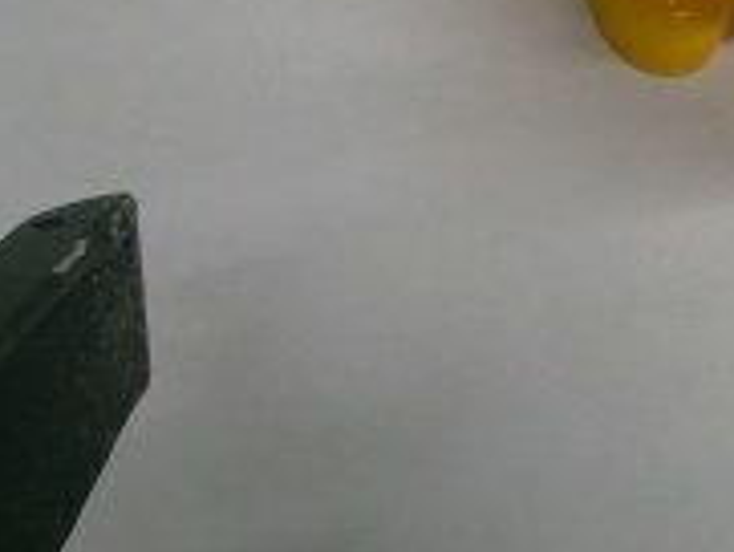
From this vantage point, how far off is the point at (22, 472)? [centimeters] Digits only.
7.2
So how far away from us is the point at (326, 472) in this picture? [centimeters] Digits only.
14.4
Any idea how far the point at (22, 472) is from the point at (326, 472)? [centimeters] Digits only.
7.6
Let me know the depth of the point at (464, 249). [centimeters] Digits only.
16.6
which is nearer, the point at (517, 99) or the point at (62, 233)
point at (62, 233)
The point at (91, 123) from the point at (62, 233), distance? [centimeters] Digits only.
9.2
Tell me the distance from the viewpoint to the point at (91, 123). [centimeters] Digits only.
17.0
